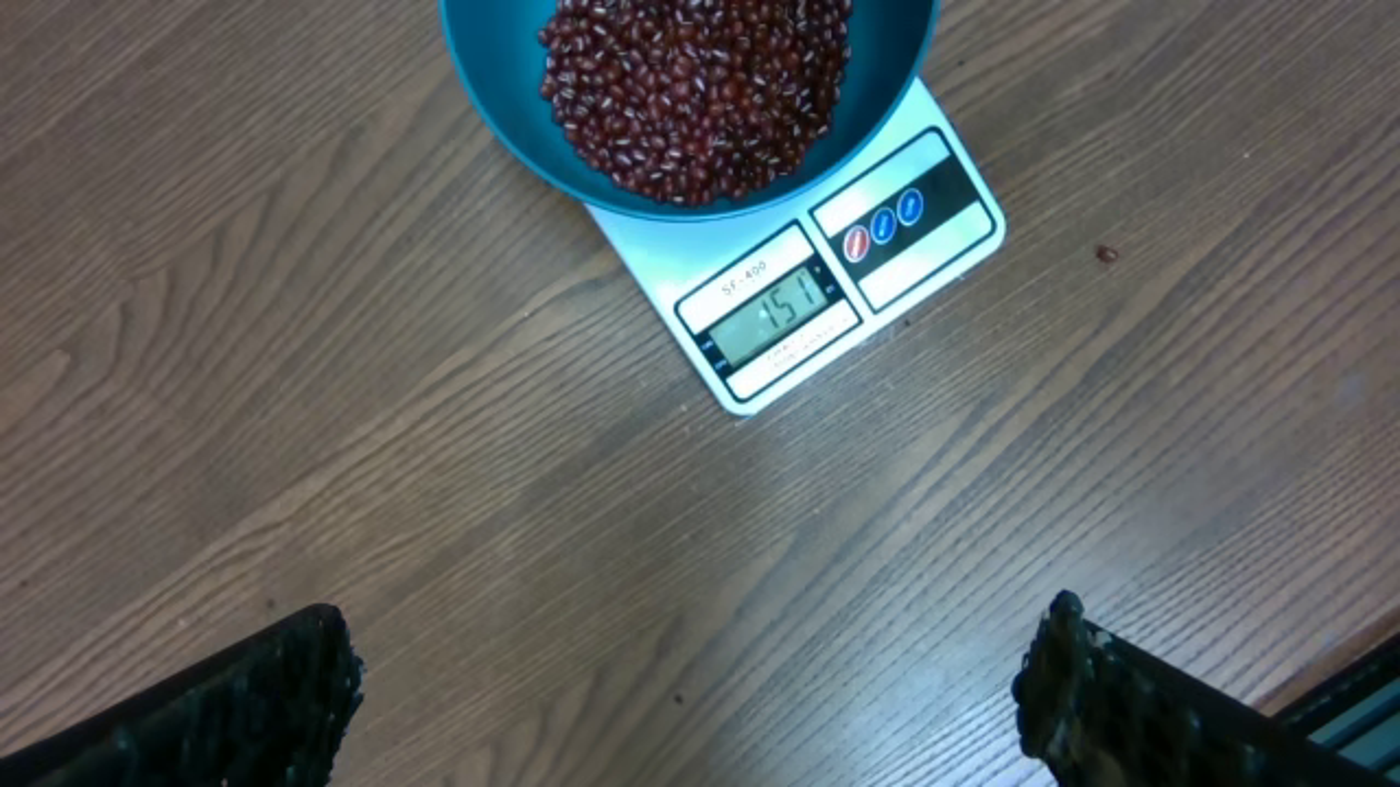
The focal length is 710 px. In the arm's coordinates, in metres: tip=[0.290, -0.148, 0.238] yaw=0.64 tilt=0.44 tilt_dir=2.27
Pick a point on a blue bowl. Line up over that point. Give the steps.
Blue bowl: pixel (493, 33)
Spot straight below the gripper: (715, 459)
Gap right in the image ≈ -0.084 m
Gap up in the image ≈ 0.166 m
Image right, in the arm's axes = (cos(yaw), sin(yaw)) = (cos(0.64), sin(0.64)) = (0.802, 0.597)
Image up, in the arm's axes = (-sin(yaw), cos(yaw)) = (-0.597, 0.802)
Move = gap right × image right + gap up × image up = -0.084 × (0.802, 0.597) + 0.166 × (-0.597, 0.802) = (-0.166, 0.083) m
Target = tip + move = (0.290, -0.148) + (-0.166, 0.083) = (0.124, -0.065) m
Length of the move = √((-0.166)² + 0.083²) = 0.186 m
Lined up before the move (within 0.02 m)? 0.186 ≥ 0.02, so no
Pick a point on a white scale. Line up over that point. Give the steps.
White scale: pixel (775, 285)
Spot straight below the gripper: (715, 459)
Gap right in the image ≈ 0.027 m
Gap up in the image ≈ 0.081 m
Image right, in the arm's axes = (cos(yaw), sin(yaw)) = (cos(0.64), sin(0.64)) = (0.802, 0.597)
Image up, in the arm's axes = (-sin(yaw), cos(yaw)) = (-0.597, 0.802)
Move = gap right × image right + gap up × image up = 0.027 × (0.802, 0.597) + 0.081 × (-0.597, 0.802) = (-0.027, 0.081) m
Target = tip + move = (0.290, -0.148) + (-0.027, 0.081) = (0.263, -0.067) m
Length of the move = √((-0.027)² + 0.081²) = 0.085 m
Lined up before the move (within 0.02 m)? 0.085 ≥ 0.02, so no
